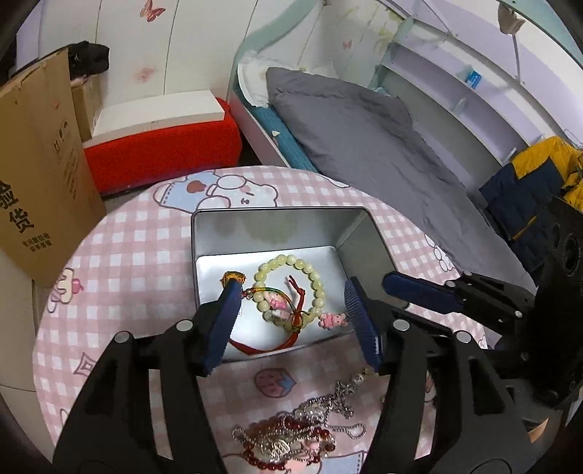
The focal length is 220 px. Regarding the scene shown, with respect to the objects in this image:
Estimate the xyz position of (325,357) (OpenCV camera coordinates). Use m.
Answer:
(0.028, 0.113, 0.167)

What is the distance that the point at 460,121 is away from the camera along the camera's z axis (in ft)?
3.371

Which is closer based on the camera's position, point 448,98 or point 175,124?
point 175,124

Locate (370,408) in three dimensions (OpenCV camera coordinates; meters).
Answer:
(0.069, 0.165, 0.143)

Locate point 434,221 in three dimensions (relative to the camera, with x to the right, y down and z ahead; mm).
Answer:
(518, -13, 716)

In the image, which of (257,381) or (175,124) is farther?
(175,124)

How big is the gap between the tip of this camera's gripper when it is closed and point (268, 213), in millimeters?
53

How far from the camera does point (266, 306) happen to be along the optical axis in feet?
0.565

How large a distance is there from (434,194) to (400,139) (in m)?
0.397

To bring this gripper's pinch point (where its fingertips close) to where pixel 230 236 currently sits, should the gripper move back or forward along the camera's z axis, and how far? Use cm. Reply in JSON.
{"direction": "forward", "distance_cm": 3.8}

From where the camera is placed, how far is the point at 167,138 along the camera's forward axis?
810 mm

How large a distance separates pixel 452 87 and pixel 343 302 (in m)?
1.628

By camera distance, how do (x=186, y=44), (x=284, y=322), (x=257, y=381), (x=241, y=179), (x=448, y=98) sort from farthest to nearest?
(x=448, y=98) → (x=186, y=44) → (x=241, y=179) → (x=284, y=322) → (x=257, y=381)

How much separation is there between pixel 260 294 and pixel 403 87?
187.7 centimetres

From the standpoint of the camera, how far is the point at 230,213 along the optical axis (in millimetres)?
145

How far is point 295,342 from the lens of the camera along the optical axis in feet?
0.552

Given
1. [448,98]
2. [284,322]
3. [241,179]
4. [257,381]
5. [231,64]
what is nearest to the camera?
[257,381]

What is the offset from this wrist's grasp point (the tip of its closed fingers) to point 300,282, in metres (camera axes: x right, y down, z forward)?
(0.006, 0.017, 0.068)

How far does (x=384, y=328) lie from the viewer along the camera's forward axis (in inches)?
2.94

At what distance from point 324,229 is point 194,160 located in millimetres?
992

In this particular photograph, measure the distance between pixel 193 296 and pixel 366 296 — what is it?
136 mm

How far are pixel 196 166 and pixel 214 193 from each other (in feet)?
3.070

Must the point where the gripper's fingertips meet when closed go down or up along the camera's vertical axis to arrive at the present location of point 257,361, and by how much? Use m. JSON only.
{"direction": "down", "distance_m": 0.071}

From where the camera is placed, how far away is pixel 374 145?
89.0cm

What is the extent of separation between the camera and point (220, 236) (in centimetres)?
16.5

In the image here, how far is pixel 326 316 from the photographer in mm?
186

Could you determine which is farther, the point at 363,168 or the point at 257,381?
the point at 363,168
